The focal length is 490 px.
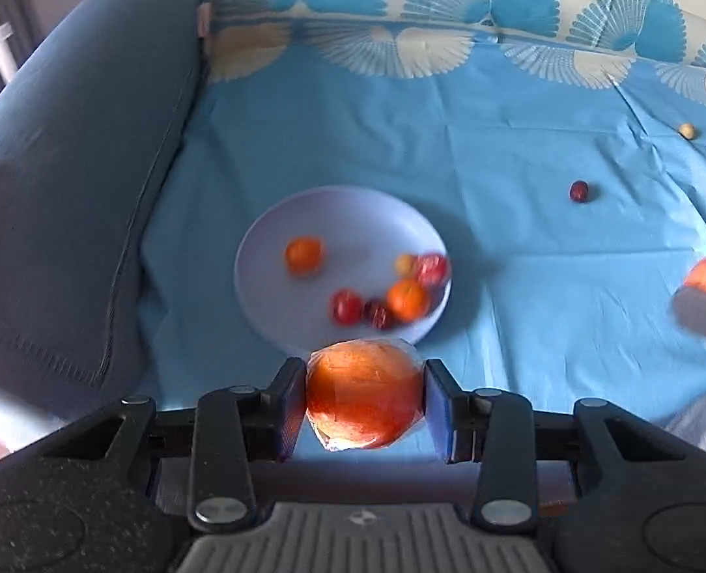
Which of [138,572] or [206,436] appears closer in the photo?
[138,572]

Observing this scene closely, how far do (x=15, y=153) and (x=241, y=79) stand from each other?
39.3 centimetres

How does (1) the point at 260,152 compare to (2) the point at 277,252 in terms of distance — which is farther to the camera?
(1) the point at 260,152

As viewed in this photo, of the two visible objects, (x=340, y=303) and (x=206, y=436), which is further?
(x=340, y=303)

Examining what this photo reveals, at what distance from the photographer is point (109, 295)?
1.244 feet

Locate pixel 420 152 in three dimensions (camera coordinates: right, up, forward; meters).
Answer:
(0.081, 0.161, 0.565)

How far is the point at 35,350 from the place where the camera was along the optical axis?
0.280 m

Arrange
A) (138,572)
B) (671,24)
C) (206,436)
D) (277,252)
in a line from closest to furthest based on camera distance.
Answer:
(138,572) → (206,436) → (277,252) → (671,24)

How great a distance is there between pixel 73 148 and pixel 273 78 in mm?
356

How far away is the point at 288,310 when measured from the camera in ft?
1.403

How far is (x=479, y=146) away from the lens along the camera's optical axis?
0.571 meters

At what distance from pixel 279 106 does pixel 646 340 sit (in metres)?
0.524

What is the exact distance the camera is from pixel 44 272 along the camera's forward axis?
309mm

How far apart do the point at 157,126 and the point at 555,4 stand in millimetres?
647

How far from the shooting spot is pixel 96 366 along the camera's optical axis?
33.0 cm

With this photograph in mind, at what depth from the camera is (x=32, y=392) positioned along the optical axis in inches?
10.81

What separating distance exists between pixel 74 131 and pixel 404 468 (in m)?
0.409

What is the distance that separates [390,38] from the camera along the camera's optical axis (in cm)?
69.1

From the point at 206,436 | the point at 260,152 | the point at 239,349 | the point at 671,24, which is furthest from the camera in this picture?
the point at 671,24

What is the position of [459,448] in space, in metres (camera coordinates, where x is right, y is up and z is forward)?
(0.024, -0.038, 0.106)

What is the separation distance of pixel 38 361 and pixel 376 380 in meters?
0.270

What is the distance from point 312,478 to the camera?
0.365 m

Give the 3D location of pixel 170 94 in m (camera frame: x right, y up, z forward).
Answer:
(-0.229, 0.235, 0.540)
